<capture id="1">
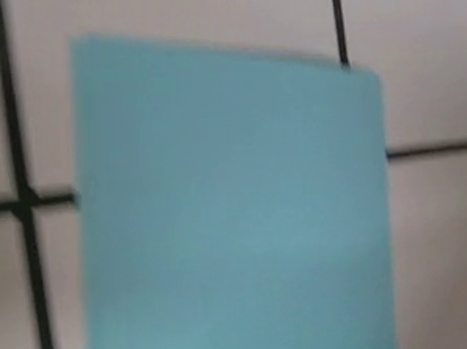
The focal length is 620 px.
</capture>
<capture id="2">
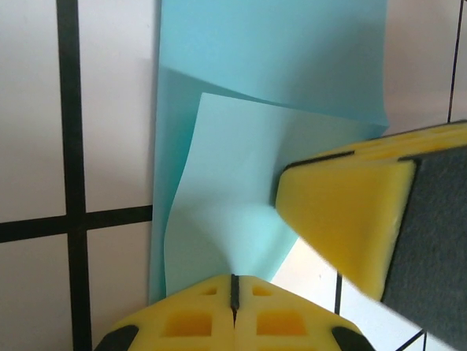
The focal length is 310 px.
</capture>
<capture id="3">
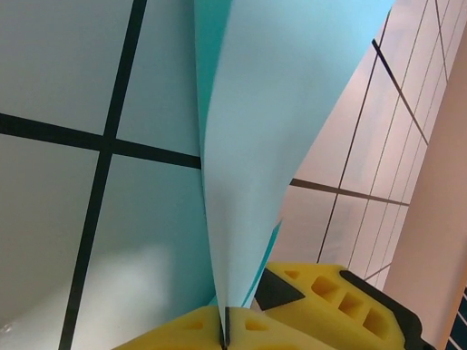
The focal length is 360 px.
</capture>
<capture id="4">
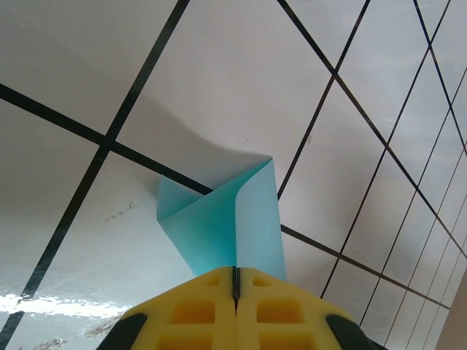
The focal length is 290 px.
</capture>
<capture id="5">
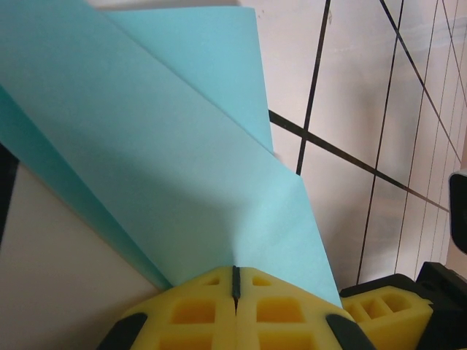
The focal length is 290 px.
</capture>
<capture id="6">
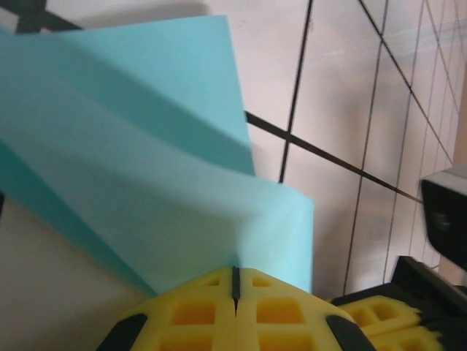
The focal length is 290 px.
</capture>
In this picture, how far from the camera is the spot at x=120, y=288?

3.1 inches.

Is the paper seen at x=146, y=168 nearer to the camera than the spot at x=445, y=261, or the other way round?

The paper seen at x=146, y=168.

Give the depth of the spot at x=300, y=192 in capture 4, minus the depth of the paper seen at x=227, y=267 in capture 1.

1.1 inches.

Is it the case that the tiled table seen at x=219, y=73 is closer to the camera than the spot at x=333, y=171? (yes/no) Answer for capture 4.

Yes.

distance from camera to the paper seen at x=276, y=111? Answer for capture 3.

5.1 inches.

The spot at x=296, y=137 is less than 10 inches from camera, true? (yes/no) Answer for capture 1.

Yes.

